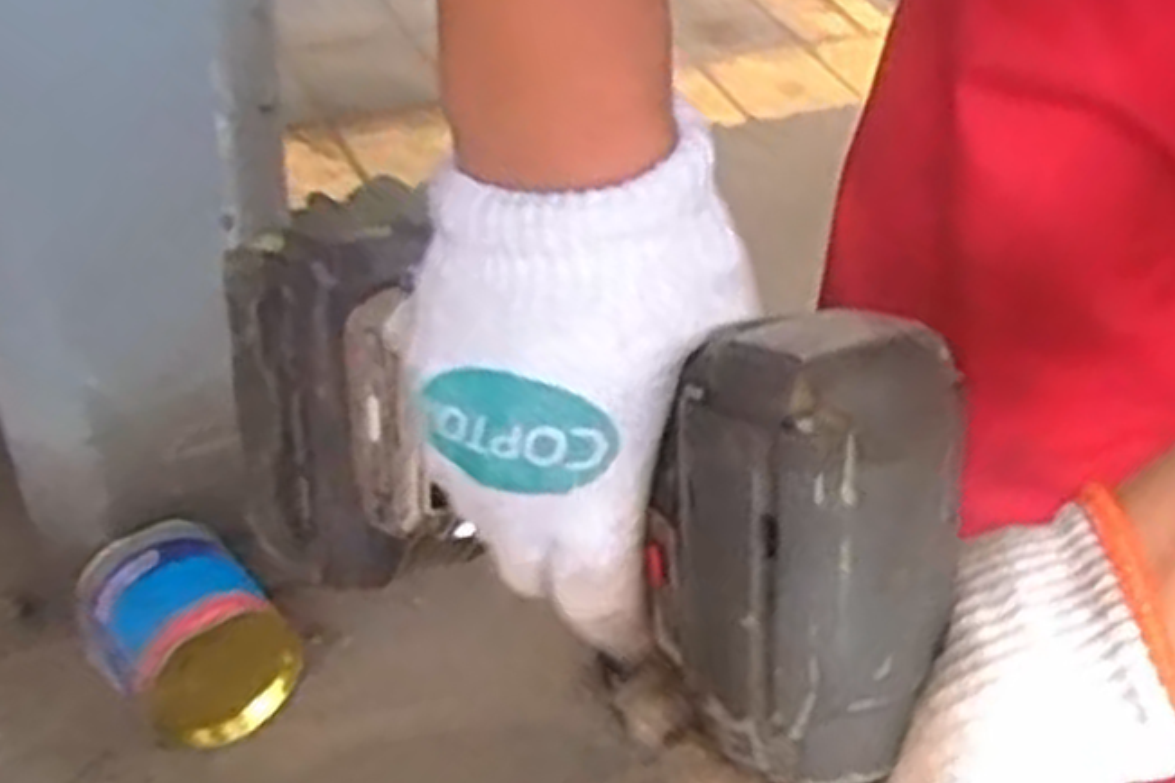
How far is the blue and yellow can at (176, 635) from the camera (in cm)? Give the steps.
Edges: (102, 548), (265, 725)
Actual span ≈ 16.9 cm
Span in the image = √((265 − 102)² + (725 − 548)²) = 241 px
Focal length ≈ 1400 px
Depth = focal length × actual span ÷ span in the image = 1400 × 16.9 ÷ 241 = 98.2 cm
